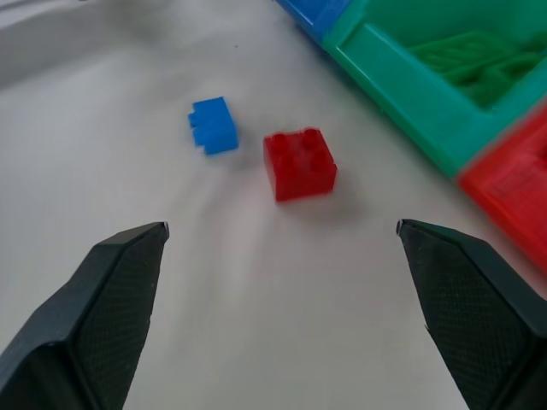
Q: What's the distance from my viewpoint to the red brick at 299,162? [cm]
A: 16.7 cm.
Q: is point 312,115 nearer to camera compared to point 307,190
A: No.
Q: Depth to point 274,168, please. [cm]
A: 16.6 cm.
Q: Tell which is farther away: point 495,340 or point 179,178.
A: Point 179,178.
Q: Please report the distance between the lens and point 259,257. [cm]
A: 16.3 cm.
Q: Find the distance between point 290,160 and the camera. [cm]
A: 16.7 cm.
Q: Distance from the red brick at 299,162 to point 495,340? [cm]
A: 11.8 cm.
